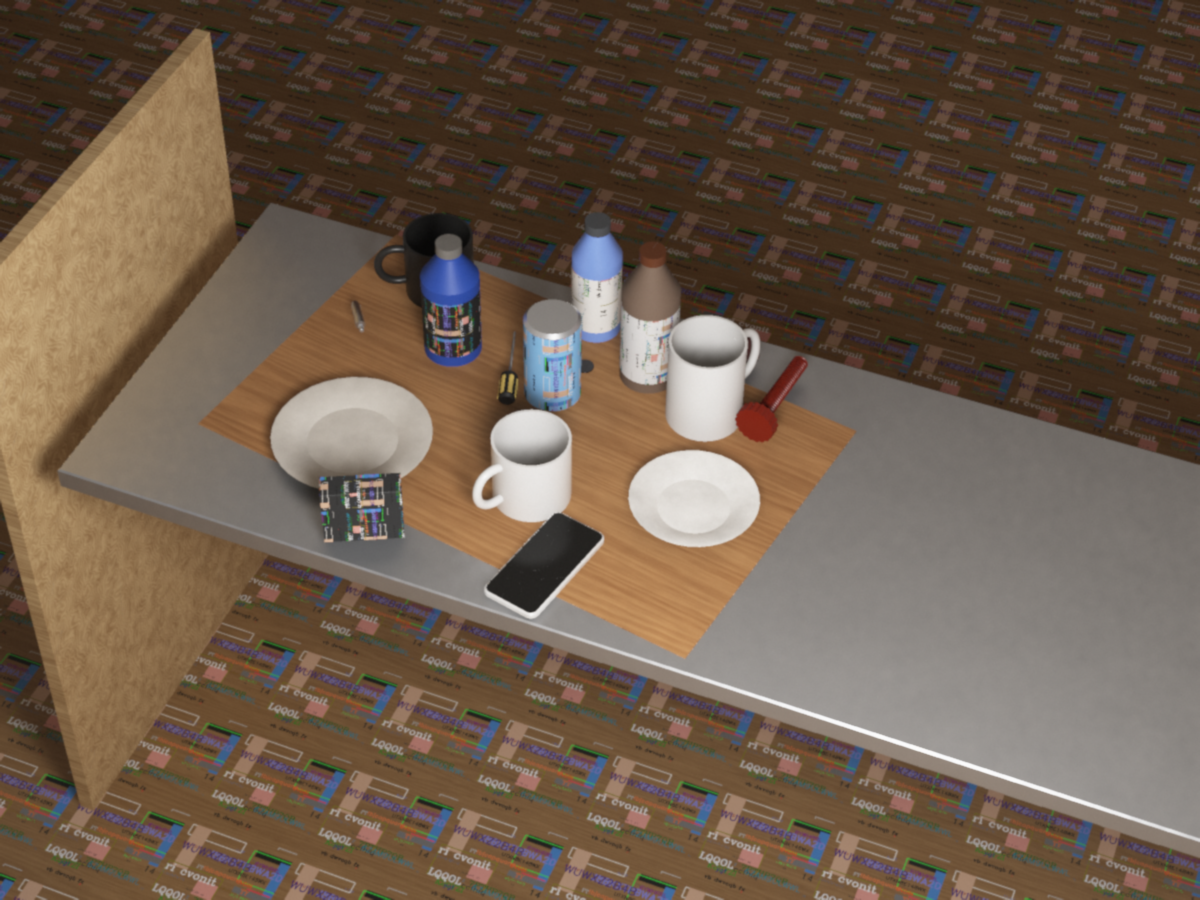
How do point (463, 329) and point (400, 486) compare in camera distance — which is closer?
point (400, 486)

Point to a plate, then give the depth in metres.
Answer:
[351,430], 2.570 metres

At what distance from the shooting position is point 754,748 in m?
3.115

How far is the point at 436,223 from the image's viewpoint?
107.20 inches

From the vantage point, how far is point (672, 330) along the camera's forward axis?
99.70 inches

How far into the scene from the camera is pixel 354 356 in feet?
8.730

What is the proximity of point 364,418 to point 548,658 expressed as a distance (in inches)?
29.34

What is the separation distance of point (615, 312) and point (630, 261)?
116.8cm

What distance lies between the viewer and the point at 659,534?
96.40 inches

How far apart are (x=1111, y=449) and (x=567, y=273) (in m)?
1.412

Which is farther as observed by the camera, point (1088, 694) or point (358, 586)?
point (358, 586)

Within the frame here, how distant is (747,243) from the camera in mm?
3856

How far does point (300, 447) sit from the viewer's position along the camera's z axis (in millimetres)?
2546

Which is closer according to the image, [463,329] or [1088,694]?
[1088,694]

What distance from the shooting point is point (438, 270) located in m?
2.567

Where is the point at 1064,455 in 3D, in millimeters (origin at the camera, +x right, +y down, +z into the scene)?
(529, 6, 2565)

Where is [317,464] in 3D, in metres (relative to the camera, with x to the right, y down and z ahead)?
(-0.318, 0.016, 2.531)

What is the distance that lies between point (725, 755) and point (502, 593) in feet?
2.643
